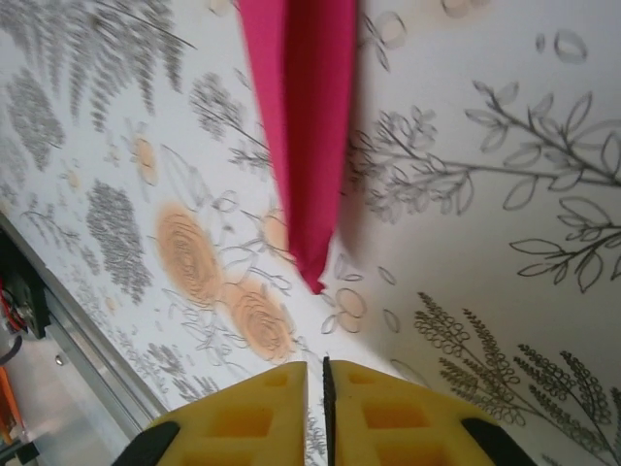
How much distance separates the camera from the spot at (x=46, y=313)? 12.5 inches
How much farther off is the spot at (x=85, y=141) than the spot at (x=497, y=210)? 4.0 inches
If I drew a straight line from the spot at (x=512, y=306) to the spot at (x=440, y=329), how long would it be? 0.7 inches
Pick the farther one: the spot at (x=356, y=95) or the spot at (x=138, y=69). The spot at (x=138, y=69)
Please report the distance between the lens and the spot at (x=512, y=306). 2.9 inches
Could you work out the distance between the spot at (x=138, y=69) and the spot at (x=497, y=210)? 4.9 inches
